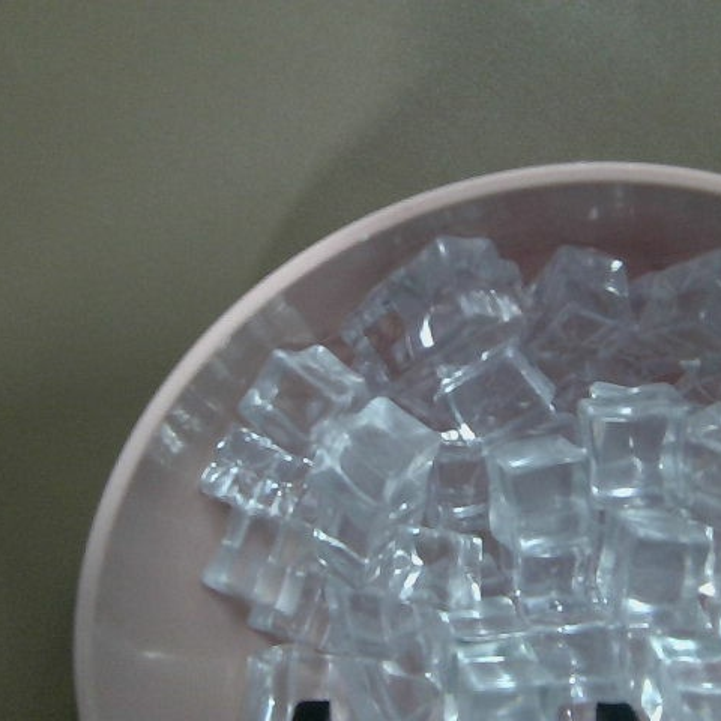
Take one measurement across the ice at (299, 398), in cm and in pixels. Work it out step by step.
Real size: about 2.5 cm
Opposite edges: (268, 436), (335, 357)
Apparent size = sqrt((335 - 268)^2 + (436 - 357)^2) = 104 px
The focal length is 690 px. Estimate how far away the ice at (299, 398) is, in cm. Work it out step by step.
Distance = focal length * real size / apparent size = 690 * 2.5 / 104 = 16.6 cm
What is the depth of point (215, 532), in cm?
18.2
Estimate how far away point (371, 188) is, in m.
0.22
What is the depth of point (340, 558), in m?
0.18
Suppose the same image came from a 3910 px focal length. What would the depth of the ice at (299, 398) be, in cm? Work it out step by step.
Distance = focal length * real size / apparent size = 3910 * 2.5 / 104 = 94.0 cm
